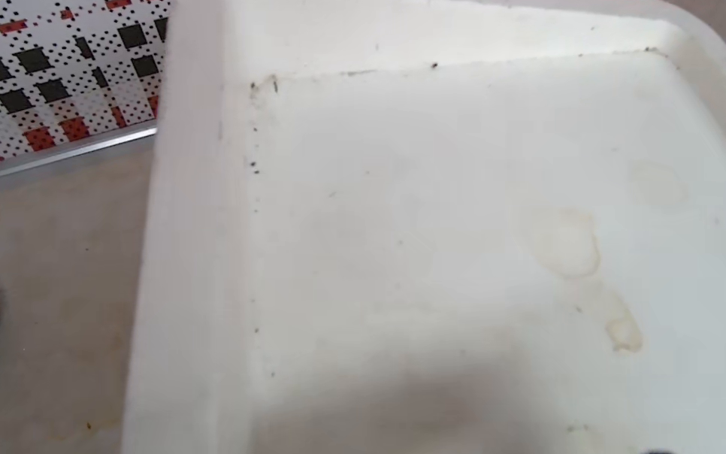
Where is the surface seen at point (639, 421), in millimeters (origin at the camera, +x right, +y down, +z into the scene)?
(65, 42, 117)

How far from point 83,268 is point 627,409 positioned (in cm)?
39.1

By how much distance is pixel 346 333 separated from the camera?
0.117 metres

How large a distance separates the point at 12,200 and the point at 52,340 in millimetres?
134

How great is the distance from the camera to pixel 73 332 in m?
0.369

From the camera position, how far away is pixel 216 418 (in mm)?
85

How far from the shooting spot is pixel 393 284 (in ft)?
0.408

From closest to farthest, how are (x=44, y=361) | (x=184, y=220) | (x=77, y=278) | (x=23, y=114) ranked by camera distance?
(x=184, y=220), (x=44, y=361), (x=77, y=278), (x=23, y=114)

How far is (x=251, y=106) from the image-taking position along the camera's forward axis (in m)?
0.143

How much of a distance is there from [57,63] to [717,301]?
478 millimetres

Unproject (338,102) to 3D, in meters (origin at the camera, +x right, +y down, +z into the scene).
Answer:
(-0.007, -0.035, 0.151)

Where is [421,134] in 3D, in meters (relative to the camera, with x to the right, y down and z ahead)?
(0.018, -0.026, 0.149)

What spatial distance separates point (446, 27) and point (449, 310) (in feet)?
0.281

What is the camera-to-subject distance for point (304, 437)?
105mm

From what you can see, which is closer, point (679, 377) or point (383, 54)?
point (679, 377)

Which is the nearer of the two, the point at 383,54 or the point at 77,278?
the point at 383,54

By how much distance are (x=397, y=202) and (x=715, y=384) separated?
90mm

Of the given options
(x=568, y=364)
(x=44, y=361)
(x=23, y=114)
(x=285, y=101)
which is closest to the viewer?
(x=568, y=364)

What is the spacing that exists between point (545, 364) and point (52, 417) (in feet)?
1.096

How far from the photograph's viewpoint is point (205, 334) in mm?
89

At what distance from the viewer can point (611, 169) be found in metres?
0.153

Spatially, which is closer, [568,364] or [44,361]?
[568,364]

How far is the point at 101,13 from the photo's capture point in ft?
1.339
